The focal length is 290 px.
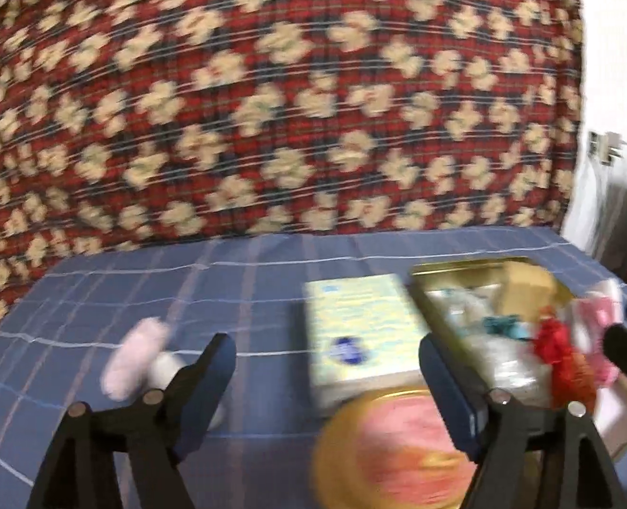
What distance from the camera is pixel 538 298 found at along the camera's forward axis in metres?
0.256

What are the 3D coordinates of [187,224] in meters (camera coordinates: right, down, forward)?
(-0.220, -0.053, 0.475)

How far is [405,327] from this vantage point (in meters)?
0.220

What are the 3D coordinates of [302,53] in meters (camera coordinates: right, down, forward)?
(-0.020, -0.303, 0.363)

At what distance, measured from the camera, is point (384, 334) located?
213 millimetres

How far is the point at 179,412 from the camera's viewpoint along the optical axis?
0.218ft

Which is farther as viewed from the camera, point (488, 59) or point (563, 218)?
point (563, 218)

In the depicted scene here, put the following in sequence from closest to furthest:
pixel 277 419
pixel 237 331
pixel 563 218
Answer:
pixel 277 419 < pixel 237 331 < pixel 563 218

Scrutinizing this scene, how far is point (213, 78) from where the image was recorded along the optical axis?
0.360 metres

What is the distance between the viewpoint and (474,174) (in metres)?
0.514

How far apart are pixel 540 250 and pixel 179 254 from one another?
69.3 centimetres

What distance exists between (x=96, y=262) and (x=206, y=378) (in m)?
0.520

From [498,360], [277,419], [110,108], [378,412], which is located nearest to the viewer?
[378,412]

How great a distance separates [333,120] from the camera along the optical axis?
429mm

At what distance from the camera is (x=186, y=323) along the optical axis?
303 mm

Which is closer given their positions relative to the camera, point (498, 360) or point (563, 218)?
point (498, 360)

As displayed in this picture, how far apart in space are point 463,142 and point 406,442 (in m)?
0.536

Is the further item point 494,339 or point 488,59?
point 488,59

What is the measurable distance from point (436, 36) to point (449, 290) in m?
0.439

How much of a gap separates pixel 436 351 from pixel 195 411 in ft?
0.270

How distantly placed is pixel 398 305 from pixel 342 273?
0.164 meters

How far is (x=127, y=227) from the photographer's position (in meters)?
0.461

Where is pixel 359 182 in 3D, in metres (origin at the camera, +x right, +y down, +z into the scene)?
(0.080, -0.125, 0.494)
